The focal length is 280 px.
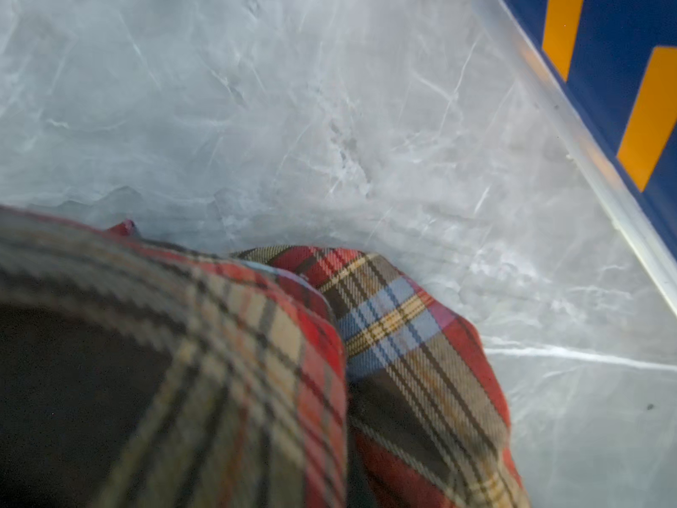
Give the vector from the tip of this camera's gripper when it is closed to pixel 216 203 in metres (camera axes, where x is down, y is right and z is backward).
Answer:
(-0.070, -0.047, -0.033)

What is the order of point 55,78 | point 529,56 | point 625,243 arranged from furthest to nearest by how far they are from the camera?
point 529,56, point 625,243, point 55,78

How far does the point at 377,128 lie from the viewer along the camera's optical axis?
13.8cm

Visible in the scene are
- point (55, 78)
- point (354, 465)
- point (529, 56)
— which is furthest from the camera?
point (529, 56)

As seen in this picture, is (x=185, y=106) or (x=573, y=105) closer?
(x=185, y=106)

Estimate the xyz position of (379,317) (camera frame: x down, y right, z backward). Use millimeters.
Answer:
(20, 13, -99)

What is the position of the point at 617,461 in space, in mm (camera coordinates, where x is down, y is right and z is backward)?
(87, 124, -142)

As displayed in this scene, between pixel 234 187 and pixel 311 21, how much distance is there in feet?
0.283

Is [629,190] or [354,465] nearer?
[354,465]

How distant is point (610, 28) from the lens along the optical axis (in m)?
0.169

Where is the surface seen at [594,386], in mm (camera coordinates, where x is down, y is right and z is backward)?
(56, 116, -143)

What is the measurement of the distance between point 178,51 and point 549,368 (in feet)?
0.734

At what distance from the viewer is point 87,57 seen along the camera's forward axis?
125 mm

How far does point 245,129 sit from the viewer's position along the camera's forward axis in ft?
0.431

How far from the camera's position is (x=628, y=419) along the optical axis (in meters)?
0.144

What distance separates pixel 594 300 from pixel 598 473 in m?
0.071

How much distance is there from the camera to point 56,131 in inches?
4.78

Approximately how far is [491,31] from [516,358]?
5.87 inches

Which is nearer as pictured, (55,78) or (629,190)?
(55,78)

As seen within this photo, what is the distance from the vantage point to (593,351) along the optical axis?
0.144 meters

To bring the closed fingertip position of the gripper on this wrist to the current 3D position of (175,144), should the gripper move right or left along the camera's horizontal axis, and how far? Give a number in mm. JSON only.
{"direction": "left", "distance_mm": 68}

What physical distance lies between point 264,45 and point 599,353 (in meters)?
0.209

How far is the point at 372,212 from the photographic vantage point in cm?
13.6

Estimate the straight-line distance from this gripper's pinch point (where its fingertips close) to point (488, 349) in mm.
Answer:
89

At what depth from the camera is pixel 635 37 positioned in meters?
0.164

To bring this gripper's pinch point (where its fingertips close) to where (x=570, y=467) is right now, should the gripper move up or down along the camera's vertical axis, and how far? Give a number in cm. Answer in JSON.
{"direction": "down", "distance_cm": 4.1}

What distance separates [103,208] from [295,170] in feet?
0.298
